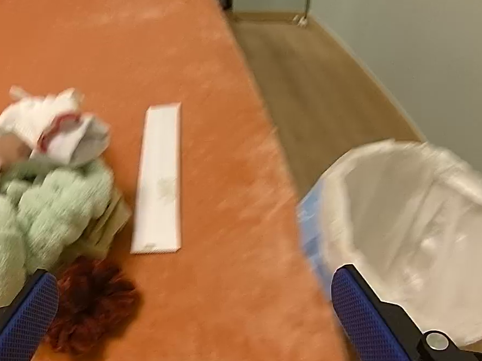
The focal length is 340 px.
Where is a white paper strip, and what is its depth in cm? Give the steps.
Pixel: (160, 176)
Edge pixels: (137, 178), (180, 178)
Apparent span = 180 - 137 = 43 px
Real span: about 4.6 cm
Depth = focal length * real span / apparent span = 340 * 4.6 / 43 = 36.4 cm
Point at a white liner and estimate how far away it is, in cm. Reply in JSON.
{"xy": [423, 232], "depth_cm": 39.0}
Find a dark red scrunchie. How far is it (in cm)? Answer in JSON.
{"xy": [91, 307], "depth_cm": 24.2}
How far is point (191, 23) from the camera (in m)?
0.668
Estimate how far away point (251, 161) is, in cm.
38.7
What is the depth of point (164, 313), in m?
0.263
